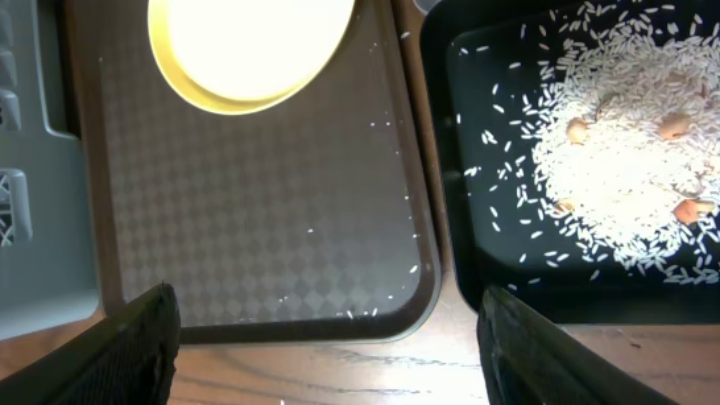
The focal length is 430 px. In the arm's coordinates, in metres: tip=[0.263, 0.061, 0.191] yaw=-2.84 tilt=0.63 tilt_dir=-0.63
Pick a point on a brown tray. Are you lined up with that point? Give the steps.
Brown tray: pixel (261, 209)
Spot straight below the gripper: (445, 239)
Error right in the image ≈ -0.137 m
Error up in the image ≈ 0.017 m
Image right, in the arm's axes = (cos(yaw), sin(yaw)) = (cos(-2.84), sin(-2.84)) = (-0.955, -0.297)
Image up, in the arm's axes = (-sin(yaw), cos(yaw)) = (0.297, -0.955)
Move = error right · image right + error up · image up = -0.137 · (-0.955, -0.297) + 0.017 · (0.297, -0.955) = (0.136, 0.024) m
Target = tip + move = (0.263, 0.061) + (0.136, 0.024) = (0.399, 0.085) m
Distance to move = √(0.136² + 0.024²) = 0.138 m
Lined up (within 0.02 m)? 0.138 ≥ 0.02, so no
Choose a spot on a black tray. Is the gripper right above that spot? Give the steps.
Black tray: pixel (478, 17)
Spot straight below the gripper: (445, 239)
Error right in the image ≈ 0.024 m
Error up in the image ≈ 0.136 m
Image right, in the arm's axes = (cos(yaw), sin(yaw)) = (cos(-2.84), sin(-2.84)) = (-0.955, -0.297)
Image up, in the arm's axes = (-sin(yaw), cos(yaw)) = (0.297, -0.955)
Move = error right · image right + error up · image up = 0.024 · (-0.955, -0.297) + 0.136 · (0.297, -0.955) = (0.017, -0.137) m
Target = tip + move = (0.263, 0.061) + (0.017, -0.137) = (0.280, -0.076) m
Distance to move = √(0.017² + (-0.137)²) = 0.138 m
Lined up (within 0.02 m)? 0.138 ≥ 0.02, so no
